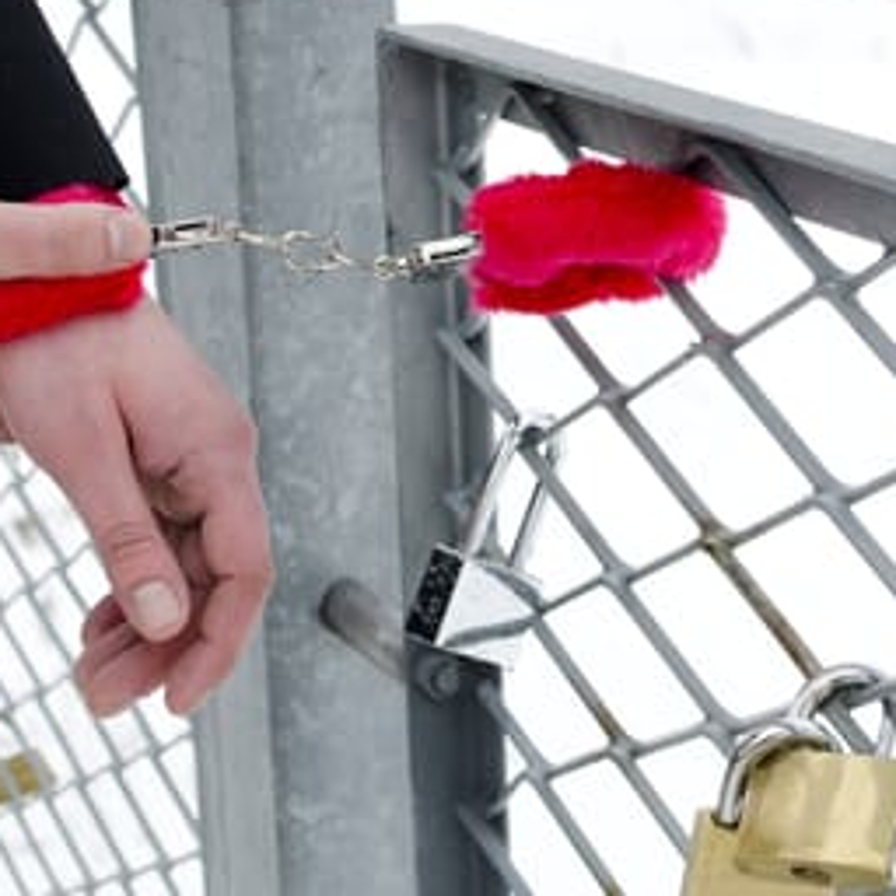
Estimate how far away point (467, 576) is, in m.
1.029
